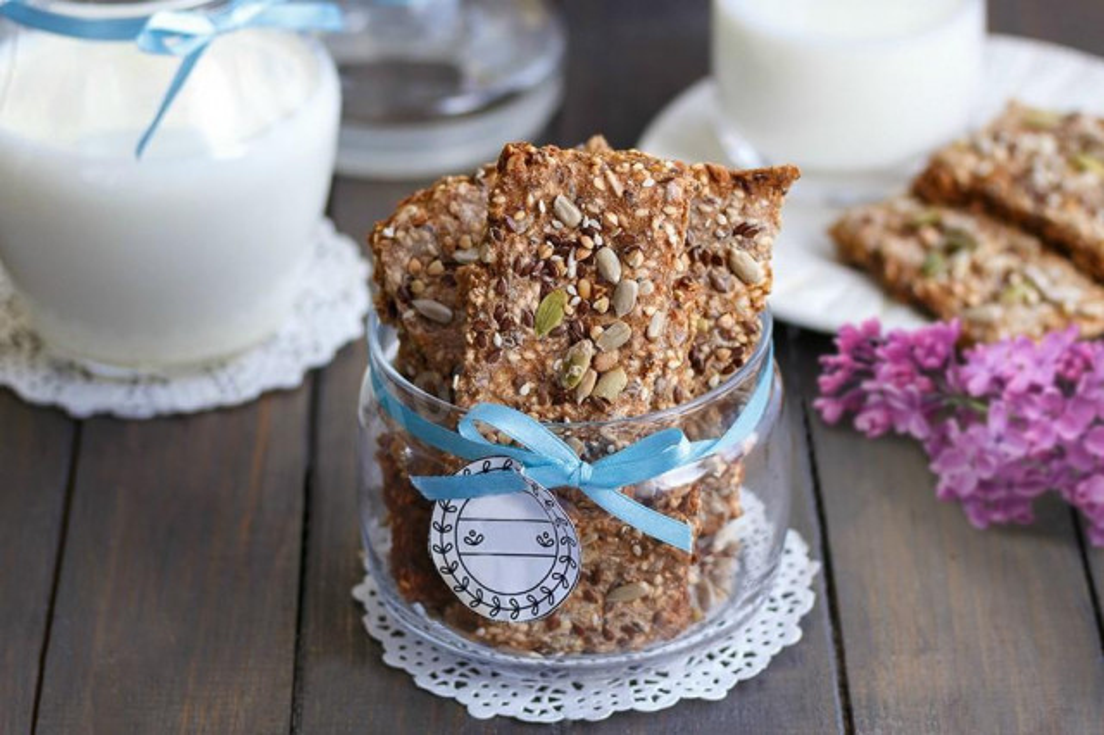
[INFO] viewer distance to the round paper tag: 60.0 cm
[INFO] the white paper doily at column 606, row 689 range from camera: 63.7 cm
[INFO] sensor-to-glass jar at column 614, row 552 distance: 60.3 cm
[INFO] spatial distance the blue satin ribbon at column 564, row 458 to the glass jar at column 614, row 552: 3.3 cm
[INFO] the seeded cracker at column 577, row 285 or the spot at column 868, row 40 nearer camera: the seeded cracker at column 577, row 285
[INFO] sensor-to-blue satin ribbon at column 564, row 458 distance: 58.5 cm
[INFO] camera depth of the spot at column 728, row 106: 84.1 cm
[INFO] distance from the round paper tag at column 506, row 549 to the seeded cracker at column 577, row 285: 6.6 cm
